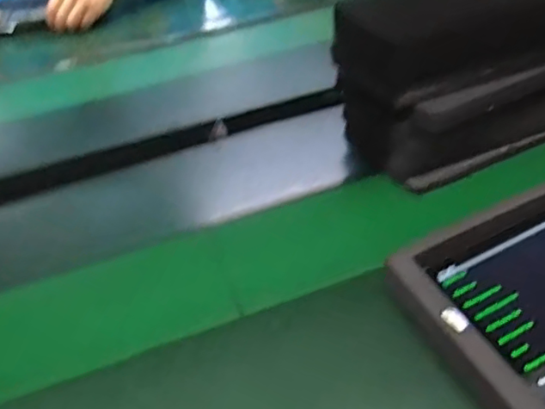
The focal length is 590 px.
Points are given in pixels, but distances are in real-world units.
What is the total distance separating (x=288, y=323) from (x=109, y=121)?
56.1cm

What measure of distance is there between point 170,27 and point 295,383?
2.815 ft

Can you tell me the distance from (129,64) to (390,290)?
2.224ft

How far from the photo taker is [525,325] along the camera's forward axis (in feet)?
1.407

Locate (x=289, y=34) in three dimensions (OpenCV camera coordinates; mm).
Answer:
(30, -292, 1018)

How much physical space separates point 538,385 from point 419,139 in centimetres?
27.4

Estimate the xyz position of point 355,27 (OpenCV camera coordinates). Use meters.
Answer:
(0.090, -0.190, 0.635)

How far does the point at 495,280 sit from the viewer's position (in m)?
0.464

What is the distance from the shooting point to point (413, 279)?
1.482 feet

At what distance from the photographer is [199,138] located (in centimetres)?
75.4

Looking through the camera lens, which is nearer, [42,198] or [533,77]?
[533,77]

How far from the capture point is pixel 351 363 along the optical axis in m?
0.443

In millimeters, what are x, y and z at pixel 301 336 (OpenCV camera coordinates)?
(23, 103, 463)

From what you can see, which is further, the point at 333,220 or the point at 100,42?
the point at 100,42

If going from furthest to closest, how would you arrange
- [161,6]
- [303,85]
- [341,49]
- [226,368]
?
1. [161,6]
2. [303,85]
3. [341,49]
4. [226,368]

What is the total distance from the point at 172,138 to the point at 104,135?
0.215 m

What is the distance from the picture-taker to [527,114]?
60.6 cm

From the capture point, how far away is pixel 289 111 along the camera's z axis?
74.9 centimetres

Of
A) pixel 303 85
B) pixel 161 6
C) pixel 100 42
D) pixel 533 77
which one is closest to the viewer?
pixel 533 77

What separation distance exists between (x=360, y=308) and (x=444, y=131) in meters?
0.222

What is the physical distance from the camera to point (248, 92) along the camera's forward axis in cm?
94.0

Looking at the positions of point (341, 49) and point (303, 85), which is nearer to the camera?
point (341, 49)

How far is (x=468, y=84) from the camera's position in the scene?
0.564 meters
